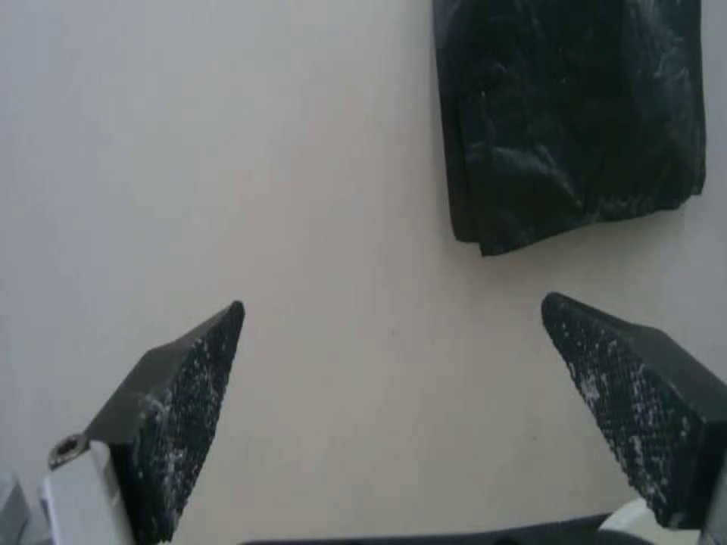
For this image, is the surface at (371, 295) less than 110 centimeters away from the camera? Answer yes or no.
Yes.
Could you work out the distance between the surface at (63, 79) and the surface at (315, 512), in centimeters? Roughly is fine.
Best guess: 55 centimeters.
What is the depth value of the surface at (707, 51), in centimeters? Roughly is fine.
42 centimeters or so.
